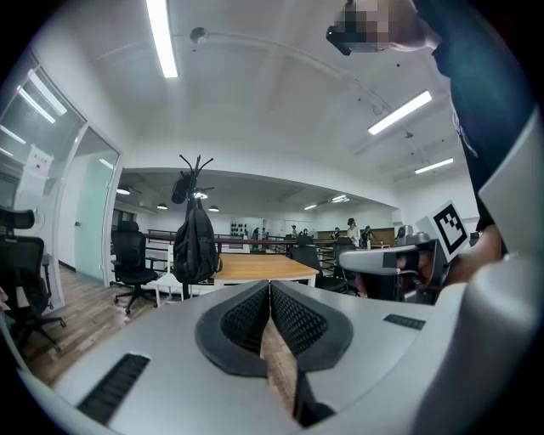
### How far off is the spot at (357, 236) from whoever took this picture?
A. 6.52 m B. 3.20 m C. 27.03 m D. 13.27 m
B.

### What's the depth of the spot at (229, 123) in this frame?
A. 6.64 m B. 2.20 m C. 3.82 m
B.

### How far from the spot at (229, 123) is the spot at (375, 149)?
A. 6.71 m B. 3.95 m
B.

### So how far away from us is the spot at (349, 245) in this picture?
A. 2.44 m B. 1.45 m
A.

